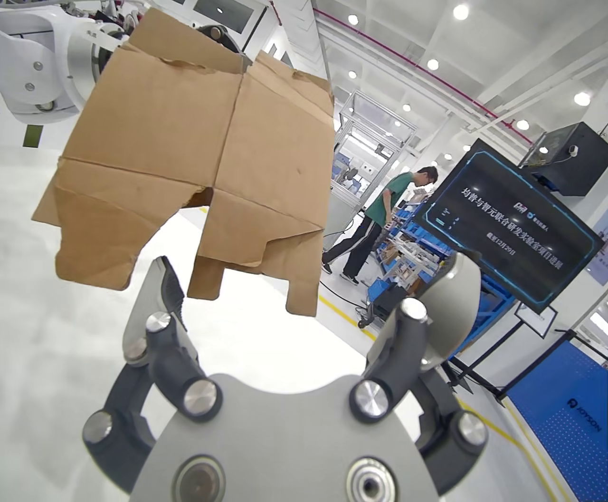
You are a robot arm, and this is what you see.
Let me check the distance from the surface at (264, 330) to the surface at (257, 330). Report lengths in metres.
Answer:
Approx. 0.016 metres
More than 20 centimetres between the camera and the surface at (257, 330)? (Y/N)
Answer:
Y
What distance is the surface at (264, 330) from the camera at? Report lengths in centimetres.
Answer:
Approx. 42.6 centimetres
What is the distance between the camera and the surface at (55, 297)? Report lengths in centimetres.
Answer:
Approx. 26.7 centimetres
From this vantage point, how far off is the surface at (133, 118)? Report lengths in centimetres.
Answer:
Approx. 12.5 centimetres
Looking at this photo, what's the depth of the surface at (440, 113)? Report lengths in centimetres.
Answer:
Approx. 503.9 centimetres
